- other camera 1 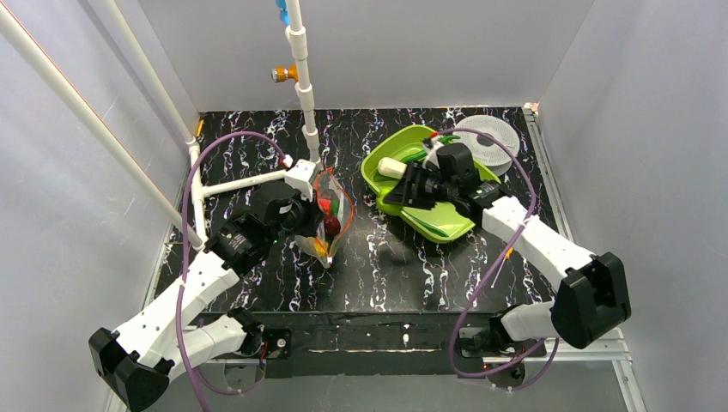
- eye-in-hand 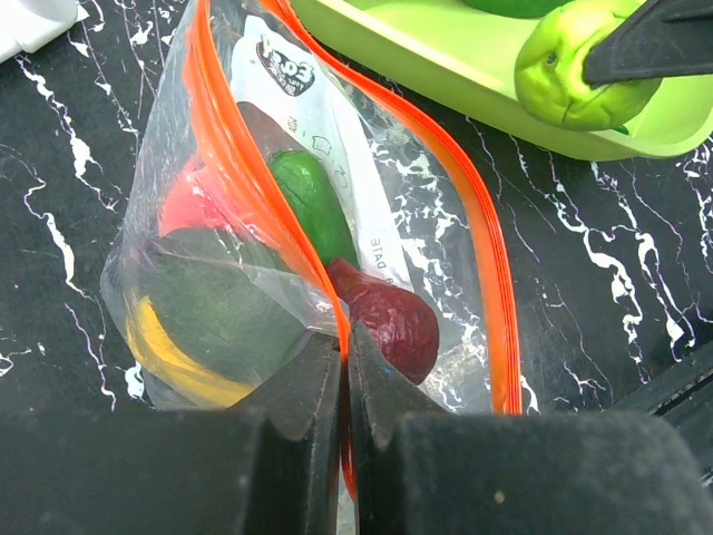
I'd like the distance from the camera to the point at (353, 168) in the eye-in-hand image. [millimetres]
187 mm.

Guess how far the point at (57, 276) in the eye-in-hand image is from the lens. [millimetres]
318 mm.

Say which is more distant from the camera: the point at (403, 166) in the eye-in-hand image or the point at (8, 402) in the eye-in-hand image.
The point at (403, 166) in the eye-in-hand image.

